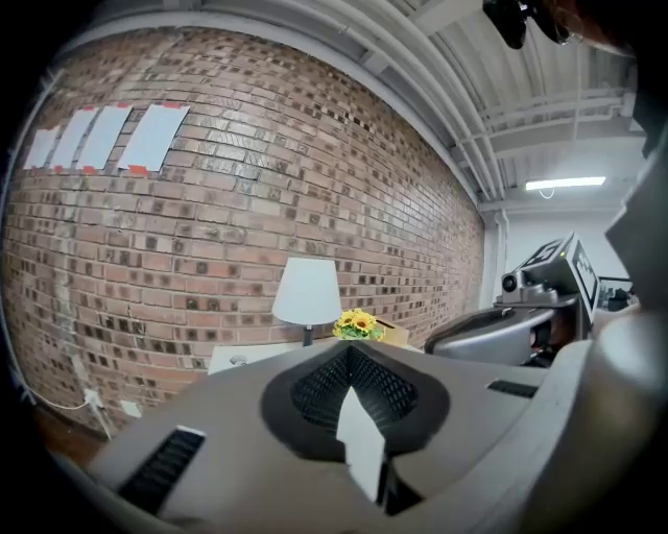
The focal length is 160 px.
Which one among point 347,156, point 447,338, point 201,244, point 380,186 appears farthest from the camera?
point 380,186

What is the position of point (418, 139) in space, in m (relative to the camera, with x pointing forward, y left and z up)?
(1.093, -0.630, 1.055)

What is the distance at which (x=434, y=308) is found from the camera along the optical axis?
4.268 ft

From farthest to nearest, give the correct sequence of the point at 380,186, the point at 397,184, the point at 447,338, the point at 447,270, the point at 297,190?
1. the point at 447,270
2. the point at 397,184
3. the point at 380,186
4. the point at 297,190
5. the point at 447,338

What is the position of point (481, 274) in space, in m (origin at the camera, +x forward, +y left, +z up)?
(2.547, -2.705, -0.285)

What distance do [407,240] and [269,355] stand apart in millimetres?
976

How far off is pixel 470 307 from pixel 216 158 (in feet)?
10.76

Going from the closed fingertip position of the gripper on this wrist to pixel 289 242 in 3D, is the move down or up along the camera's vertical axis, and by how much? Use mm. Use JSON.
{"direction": "up", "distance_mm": 124}

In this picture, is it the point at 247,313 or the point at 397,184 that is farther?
the point at 397,184

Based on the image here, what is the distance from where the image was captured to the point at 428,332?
4.186ft

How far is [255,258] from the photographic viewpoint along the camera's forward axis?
1.696 feet

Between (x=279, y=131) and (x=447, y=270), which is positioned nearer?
(x=279, y=131)

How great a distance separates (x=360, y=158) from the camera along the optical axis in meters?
0.76

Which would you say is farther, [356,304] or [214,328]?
[356,304]

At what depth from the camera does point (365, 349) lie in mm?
88

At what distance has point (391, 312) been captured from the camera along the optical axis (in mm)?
948

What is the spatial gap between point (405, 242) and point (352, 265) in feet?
1.48

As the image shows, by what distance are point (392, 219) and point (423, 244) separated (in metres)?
0.39

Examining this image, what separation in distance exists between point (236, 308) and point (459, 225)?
7.171ft

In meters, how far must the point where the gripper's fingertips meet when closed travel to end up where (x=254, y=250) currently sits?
0.53

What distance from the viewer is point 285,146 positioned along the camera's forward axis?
0.54 m

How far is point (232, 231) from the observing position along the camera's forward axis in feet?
1.53

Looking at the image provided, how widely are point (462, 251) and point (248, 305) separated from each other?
2207 mm

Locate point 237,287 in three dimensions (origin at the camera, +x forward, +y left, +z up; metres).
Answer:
(0.485, 0.377, -0.094)

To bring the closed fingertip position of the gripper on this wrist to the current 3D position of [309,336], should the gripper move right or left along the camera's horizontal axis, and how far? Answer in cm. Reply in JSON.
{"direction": "left", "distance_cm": 12.3}

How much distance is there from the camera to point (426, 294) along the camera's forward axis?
1.19m

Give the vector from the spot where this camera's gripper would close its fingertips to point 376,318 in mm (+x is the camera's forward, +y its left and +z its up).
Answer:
(707, -161, -262)
